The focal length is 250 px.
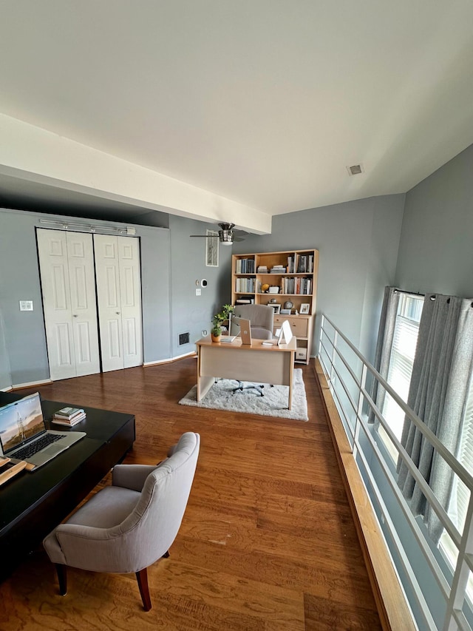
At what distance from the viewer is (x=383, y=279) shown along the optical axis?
13.5 feet

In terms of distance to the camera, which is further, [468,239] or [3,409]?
[468,239]

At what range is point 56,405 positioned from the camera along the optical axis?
222 centimetres

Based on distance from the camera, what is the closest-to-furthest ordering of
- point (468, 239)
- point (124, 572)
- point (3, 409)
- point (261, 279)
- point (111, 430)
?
1. point (124, 572)
2. point (3, 409)
3. point (111, 430)
4. point (468, 239)
5. point (261, 279)

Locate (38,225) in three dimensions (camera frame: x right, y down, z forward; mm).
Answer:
(-2669, -1213, 3383)

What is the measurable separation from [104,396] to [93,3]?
340 centimetres

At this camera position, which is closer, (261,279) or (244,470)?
(244,470)

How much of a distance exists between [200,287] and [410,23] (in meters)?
4.14

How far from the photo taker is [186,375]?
3.98 meters

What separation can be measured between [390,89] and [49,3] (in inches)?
69.7

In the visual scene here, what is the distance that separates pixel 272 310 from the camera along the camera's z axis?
4.02 meters

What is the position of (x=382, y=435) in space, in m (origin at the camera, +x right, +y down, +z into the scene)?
(2.08, 1.71, 3.58)

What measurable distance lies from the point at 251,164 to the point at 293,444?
2735 millimetres

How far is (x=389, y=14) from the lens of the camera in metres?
1.08

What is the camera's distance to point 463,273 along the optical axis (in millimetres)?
2350

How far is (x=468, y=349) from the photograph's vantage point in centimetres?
211

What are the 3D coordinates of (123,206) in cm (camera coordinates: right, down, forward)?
(-181, -175, 402)

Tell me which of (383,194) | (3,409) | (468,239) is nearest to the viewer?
(3,409)

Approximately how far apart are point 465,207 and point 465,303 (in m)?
0.99

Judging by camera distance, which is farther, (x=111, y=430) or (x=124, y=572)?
(x=111, y=430)

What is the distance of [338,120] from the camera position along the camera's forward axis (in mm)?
1819

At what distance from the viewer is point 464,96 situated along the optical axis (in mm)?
1650

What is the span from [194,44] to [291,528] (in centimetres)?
270
